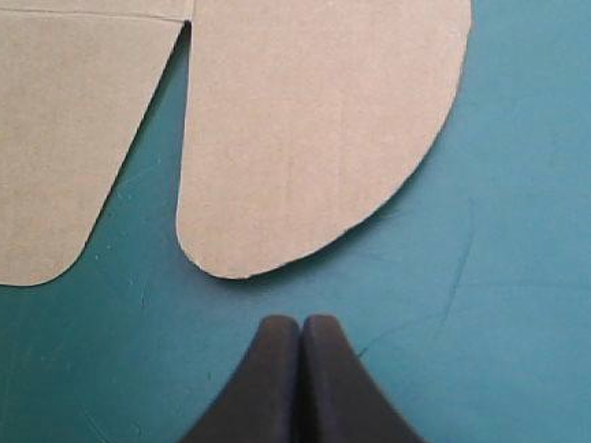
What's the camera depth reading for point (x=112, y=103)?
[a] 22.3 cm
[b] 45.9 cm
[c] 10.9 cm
a
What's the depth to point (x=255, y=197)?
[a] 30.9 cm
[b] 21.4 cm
b
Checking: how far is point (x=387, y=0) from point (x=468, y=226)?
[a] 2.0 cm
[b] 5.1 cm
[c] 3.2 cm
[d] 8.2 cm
d
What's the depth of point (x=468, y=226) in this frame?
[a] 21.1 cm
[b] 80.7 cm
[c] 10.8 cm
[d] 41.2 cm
a
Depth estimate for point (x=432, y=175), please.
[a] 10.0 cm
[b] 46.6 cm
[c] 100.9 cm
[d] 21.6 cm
d
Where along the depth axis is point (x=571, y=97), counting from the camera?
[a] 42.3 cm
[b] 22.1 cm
b
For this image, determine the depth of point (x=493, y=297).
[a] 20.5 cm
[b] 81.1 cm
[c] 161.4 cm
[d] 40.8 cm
a
